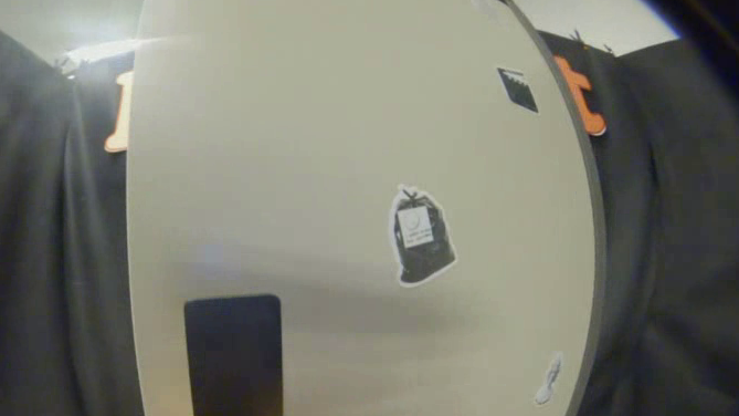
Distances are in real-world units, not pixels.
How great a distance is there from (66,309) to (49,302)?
0.210ft

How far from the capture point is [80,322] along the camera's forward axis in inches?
24.27

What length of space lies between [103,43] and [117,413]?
1270mm

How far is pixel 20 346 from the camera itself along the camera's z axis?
1.452 feet

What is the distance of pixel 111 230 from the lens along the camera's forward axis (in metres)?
0.705

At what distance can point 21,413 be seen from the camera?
0.366 meters

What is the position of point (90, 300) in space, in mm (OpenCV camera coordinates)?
(-653, 228, 642)

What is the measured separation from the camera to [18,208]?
53.4 cm

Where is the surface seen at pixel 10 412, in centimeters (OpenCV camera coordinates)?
(-70.6, 45.0, 33.7)

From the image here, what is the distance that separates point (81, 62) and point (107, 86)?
186 mm

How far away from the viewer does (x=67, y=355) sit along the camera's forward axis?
58.2 cm

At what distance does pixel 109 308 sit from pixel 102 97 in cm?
68.5

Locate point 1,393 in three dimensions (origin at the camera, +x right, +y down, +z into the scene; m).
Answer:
(-0.712, 0.394, 0.338)

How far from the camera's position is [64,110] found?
0.729m

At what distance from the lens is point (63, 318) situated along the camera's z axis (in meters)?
0.607

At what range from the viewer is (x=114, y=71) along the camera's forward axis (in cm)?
81.3
